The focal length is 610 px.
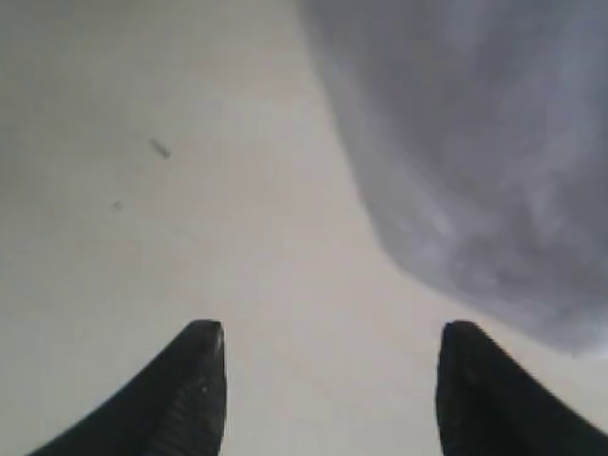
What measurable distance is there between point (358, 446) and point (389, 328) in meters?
0.04

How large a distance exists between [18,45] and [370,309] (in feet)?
0.63

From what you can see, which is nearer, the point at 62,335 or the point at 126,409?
the point at 126,409

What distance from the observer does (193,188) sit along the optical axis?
10.36 inches

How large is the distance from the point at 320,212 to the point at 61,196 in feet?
0.39

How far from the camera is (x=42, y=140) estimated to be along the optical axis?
0.28 meters

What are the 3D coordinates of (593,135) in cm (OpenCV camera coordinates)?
(11.0, -3.5, 22.9)

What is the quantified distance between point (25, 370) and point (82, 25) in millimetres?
150

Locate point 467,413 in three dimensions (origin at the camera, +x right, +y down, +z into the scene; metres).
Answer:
(0.026, 0.030, 0.100)

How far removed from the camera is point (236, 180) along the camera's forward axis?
0.854 feet

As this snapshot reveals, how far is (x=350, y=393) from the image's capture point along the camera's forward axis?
236 millimetres

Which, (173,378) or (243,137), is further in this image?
(243,137)

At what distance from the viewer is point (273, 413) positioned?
0.24 m

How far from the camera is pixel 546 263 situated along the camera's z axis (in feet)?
0.74

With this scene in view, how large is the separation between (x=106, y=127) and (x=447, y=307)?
0.16 meters

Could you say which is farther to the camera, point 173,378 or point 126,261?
point 126,261

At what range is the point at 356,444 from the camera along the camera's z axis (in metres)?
0.23

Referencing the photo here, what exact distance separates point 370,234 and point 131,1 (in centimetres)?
13.9

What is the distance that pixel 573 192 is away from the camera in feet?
0.74

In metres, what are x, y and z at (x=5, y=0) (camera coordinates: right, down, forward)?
(-0.132, -0.101, 0.275)

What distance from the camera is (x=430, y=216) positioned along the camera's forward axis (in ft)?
0.79
